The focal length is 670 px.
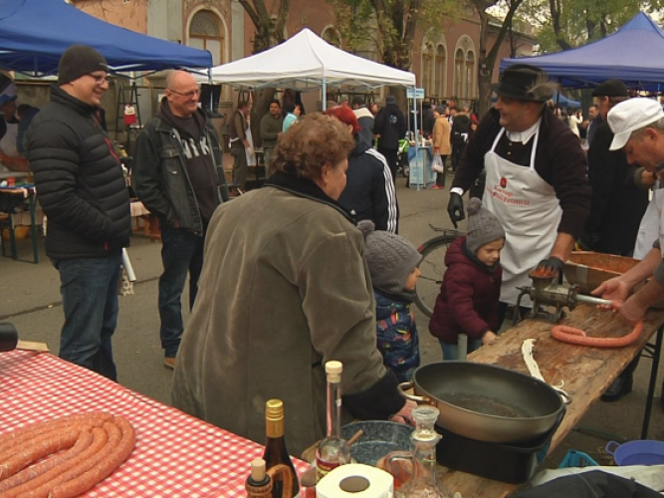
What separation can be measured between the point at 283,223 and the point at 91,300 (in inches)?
77.6

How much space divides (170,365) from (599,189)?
342 cm

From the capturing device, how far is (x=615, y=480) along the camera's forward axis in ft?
5.57

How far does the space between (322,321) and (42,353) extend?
1.30 metres

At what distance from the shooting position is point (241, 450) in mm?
1878

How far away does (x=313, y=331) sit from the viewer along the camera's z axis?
1.98m

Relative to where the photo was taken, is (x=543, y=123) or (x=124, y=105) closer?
(x=543, y=123)

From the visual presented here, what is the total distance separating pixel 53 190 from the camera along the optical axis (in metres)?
3.32

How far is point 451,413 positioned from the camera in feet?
5.77

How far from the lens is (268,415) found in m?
1.47

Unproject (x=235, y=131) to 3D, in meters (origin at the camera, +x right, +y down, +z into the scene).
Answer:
(-2.06, -2.49, 14.28)

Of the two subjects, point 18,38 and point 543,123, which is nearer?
point 543,123

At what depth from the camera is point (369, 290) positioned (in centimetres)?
212

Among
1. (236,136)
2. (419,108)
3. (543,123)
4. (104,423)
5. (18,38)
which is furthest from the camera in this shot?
(419,108)

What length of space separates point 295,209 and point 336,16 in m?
19.2

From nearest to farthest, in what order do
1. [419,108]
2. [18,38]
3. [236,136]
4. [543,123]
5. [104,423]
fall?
[104,423], [543,123], [18,38], [236,136], [419,108]

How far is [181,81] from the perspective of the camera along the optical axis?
442cm

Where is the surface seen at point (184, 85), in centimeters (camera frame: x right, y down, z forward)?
(-97, -108, 441)

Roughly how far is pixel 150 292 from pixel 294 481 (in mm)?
5635

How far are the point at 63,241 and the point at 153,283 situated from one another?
12.4 ft

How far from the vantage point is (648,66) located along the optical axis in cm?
830

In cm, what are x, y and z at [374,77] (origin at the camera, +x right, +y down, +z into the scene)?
(75, -301, 1171)

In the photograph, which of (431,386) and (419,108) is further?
(419,108)
